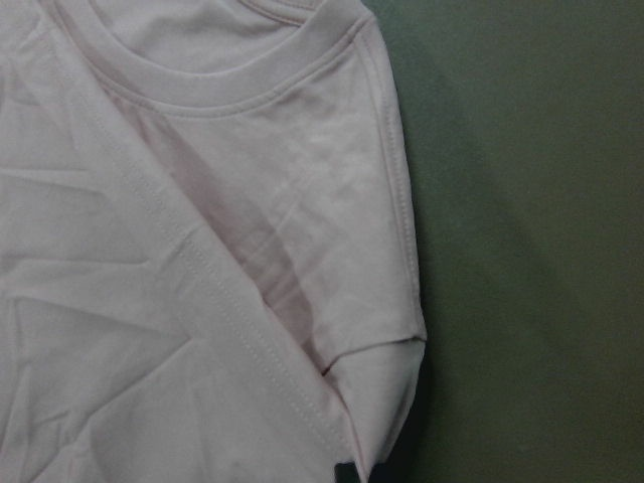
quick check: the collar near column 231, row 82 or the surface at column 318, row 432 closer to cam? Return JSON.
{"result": "surface at column 318, row 432"}
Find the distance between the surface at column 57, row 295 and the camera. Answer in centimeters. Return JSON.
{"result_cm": 21.6}
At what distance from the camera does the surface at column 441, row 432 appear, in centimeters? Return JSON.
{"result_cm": 18.8}
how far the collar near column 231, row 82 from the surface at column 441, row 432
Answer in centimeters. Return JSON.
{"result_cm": 17.5}
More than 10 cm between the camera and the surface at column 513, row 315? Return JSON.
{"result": true}
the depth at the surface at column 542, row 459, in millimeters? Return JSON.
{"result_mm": 183}
